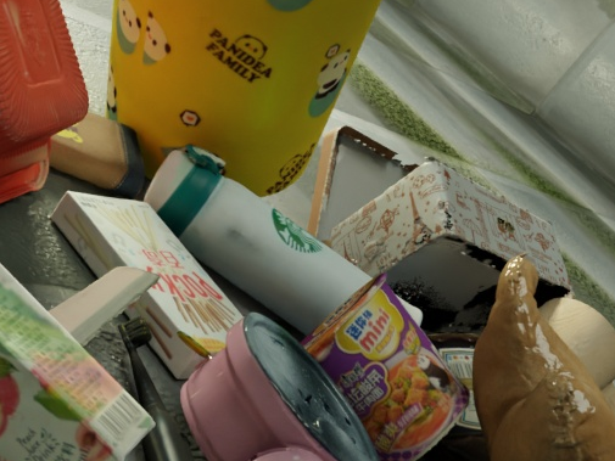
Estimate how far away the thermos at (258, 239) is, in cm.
83.9
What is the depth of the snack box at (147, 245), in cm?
74.5
